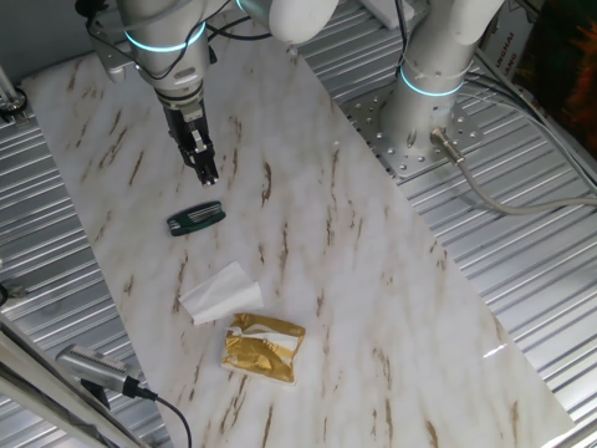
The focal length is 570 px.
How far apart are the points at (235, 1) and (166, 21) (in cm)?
8.6
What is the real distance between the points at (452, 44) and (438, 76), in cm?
7.9
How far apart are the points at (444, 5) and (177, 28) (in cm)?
46.8
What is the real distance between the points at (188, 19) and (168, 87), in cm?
10.9
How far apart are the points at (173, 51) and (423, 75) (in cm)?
53.1
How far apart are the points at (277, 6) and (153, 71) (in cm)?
19.7
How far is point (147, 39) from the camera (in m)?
0.681
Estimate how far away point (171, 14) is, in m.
0.652
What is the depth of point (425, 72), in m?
1.052
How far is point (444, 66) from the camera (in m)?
1.028
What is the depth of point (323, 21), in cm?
67.5
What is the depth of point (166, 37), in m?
0.679
